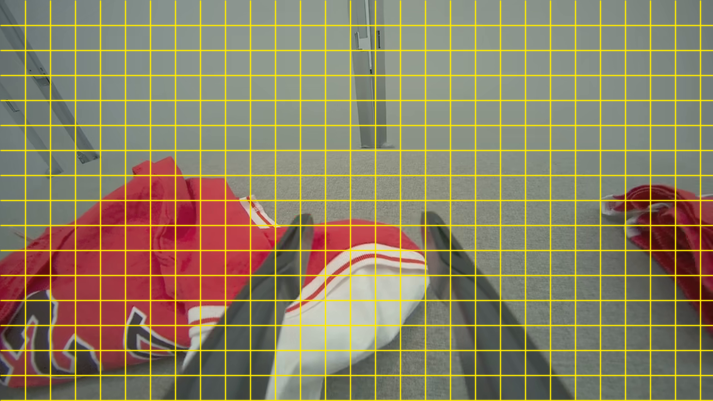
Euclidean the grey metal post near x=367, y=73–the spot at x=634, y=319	628 millimeters
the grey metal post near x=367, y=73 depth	647 millimeters
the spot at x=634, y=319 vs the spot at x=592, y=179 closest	The spot at x=634, y=319
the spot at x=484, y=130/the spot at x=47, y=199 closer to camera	The spot at x=47, y=199
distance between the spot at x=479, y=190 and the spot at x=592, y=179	136 millimeters
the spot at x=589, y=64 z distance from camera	548 millimeters
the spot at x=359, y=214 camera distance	279 millimeters
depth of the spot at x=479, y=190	302 millimeters
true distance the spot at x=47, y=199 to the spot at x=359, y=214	491 millimeters
